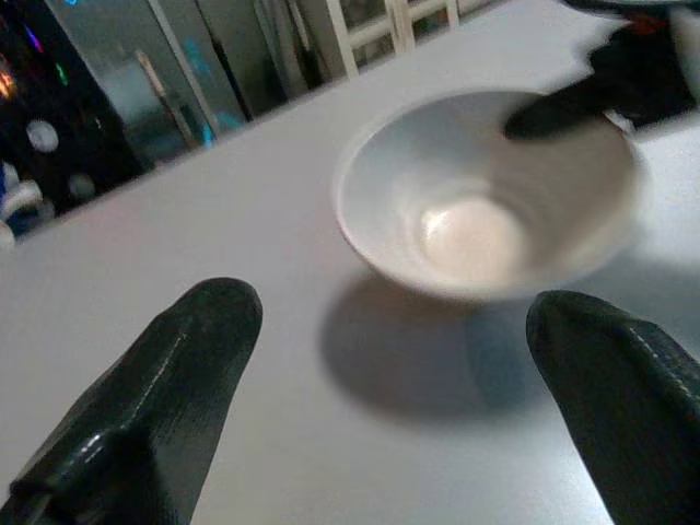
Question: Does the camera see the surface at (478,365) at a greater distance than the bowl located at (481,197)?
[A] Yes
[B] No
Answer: B

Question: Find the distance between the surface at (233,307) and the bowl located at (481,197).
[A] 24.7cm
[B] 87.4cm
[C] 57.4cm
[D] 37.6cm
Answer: A

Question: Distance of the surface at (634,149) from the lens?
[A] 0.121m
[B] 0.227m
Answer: B

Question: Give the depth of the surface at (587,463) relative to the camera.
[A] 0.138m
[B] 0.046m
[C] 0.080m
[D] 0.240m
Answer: C

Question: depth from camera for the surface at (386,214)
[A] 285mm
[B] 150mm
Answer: A

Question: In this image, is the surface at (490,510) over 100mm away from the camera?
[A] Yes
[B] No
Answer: A

